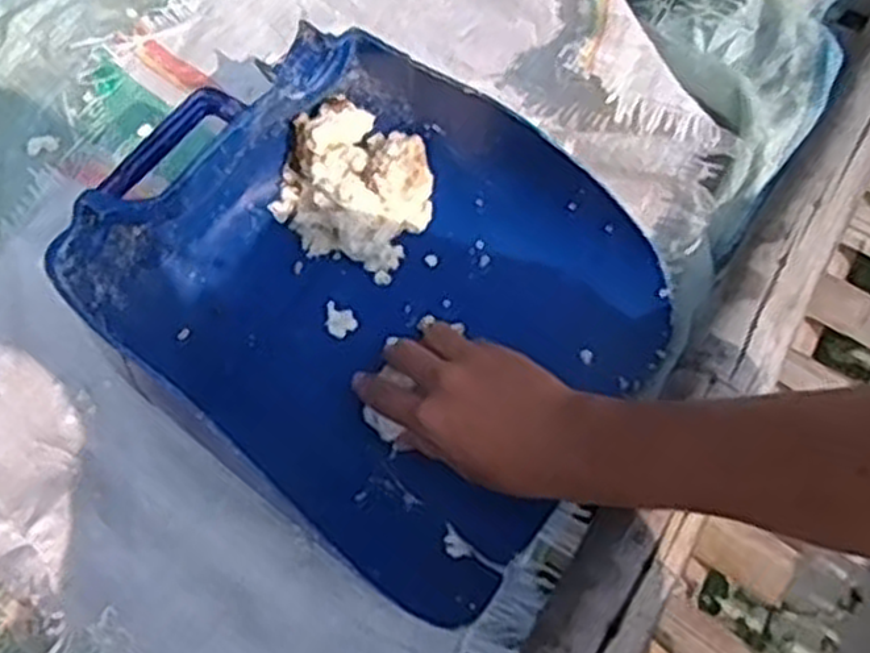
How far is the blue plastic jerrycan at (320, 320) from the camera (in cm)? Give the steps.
Endpoints: (149, 134), (555, 511)
True span ≈ 37.3 cm
Span in pixels = √((555 - 149)² + (511 - 134)²) = 554 px
Focal length ≈ 970 px
Depth = focal length × true span / span in pixels = 970 × 37.3 / 554 = 65.3 cm
